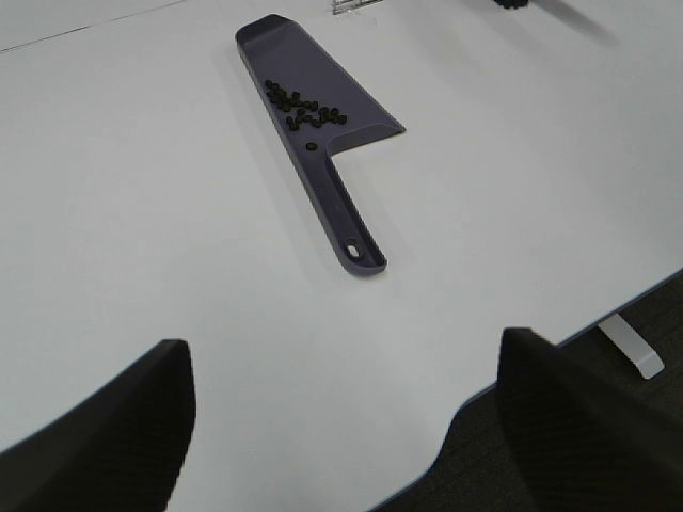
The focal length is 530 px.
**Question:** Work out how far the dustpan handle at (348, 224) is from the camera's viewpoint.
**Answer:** Around 40.5 centimeters.

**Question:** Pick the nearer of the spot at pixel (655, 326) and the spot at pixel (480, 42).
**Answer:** The spot at pixel (480, 42) is nearer.

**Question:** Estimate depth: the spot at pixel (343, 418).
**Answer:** Approximately 33.0 centimeters.

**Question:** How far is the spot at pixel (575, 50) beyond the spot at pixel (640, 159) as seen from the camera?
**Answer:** Looks like 7.7 centimeters.

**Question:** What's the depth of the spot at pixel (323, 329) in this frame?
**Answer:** Roughly 36.6 centimeters.

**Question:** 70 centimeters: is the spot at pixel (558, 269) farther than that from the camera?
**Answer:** No

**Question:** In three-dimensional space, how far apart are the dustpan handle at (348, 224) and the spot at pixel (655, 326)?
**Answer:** I get 94.4 centimeters.

